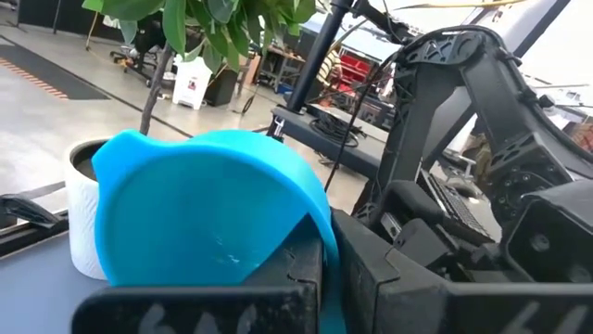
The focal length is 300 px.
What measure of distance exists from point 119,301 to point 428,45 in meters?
0.41

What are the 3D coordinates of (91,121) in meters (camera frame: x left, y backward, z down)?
(1.794, -2.566, -0.423)

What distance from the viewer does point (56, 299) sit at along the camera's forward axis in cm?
31.3

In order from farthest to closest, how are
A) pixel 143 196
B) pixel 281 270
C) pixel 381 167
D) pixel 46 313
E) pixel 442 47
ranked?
1. pixel 381 167
2. pixel 442 47
3. pixel 46 313
4. pixel 143 196
5. pixel 281 270

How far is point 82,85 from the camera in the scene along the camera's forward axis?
124.24 inches

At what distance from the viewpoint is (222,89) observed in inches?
171.15

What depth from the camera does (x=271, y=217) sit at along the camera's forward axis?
0.12 metres

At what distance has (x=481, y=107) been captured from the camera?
291 mm

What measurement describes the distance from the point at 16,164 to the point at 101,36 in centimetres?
412.6

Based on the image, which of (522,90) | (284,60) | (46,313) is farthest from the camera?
(284,60)

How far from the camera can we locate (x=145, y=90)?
3.81m

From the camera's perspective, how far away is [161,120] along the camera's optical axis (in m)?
3.17

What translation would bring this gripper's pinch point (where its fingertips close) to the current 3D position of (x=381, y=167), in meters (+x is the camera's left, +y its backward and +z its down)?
(-0.103, -0.304, -0.023)

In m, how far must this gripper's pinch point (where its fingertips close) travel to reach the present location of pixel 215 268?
0.05

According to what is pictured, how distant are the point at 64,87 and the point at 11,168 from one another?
1635 millimetres

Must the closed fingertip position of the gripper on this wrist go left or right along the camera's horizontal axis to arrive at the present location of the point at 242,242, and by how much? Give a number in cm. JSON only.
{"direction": "left", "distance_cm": 3.4}

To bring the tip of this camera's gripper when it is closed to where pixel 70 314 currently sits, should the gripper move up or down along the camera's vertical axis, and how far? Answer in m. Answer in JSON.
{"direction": "down", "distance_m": 0.129}

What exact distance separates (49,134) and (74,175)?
8.118ft

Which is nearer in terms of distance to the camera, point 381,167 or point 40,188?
point 381,167

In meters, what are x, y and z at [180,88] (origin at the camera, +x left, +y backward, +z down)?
(1.521, -3.825, -1.041)

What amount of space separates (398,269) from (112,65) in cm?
512.2

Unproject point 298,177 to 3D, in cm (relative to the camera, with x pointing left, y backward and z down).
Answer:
(0.0, -8.8, 0.2)

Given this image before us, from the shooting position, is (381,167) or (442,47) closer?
(442,47)

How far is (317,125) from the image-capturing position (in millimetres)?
874

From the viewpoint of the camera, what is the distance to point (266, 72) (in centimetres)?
570.7

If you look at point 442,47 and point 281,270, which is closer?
point 281,270

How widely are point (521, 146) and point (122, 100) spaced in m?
3.73
